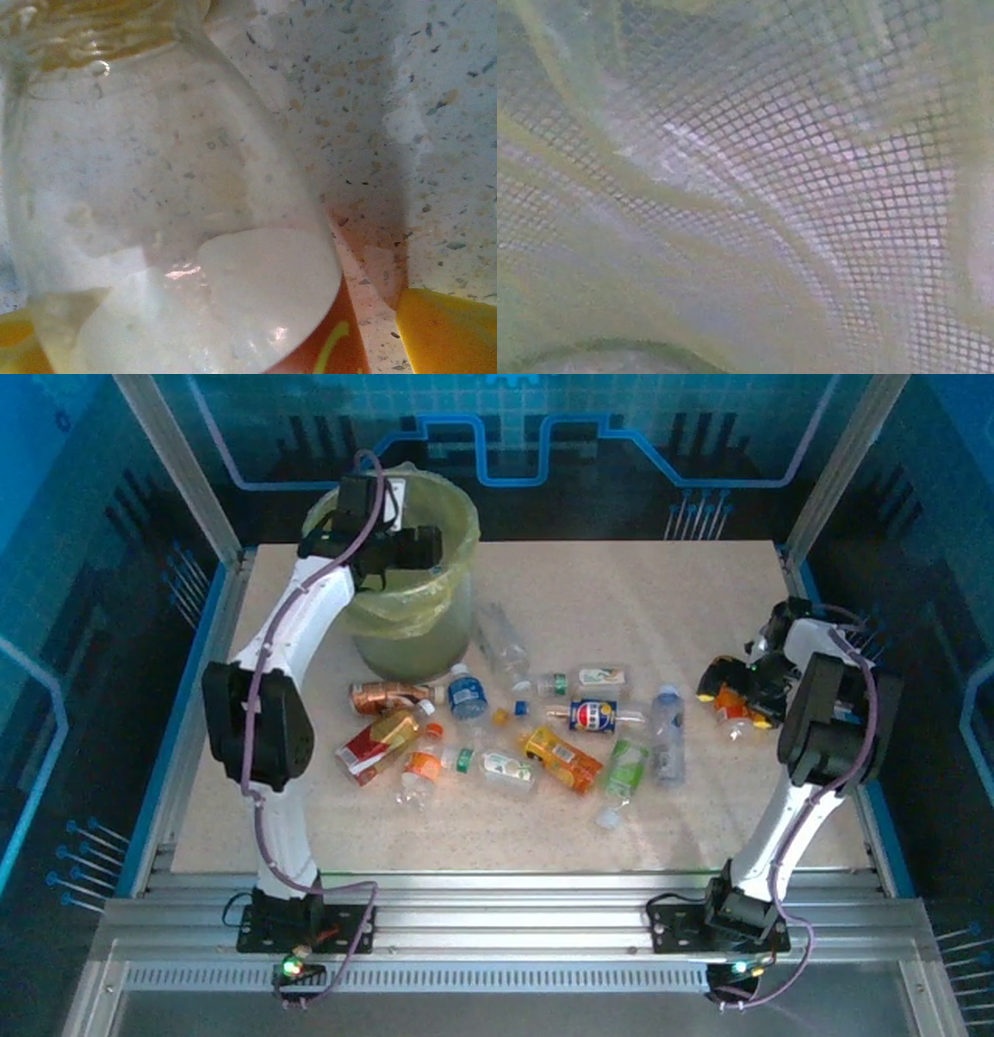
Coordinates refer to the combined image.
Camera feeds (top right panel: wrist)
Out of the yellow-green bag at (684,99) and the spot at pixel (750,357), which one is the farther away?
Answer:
the spot at pixel (750,357)
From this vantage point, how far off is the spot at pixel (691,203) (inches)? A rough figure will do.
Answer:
7in
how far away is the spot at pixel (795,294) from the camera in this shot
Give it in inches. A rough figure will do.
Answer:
8in
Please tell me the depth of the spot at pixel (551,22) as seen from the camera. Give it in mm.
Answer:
127mm
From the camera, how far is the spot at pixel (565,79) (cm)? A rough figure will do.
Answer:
14cm
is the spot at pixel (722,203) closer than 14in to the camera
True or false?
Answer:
true
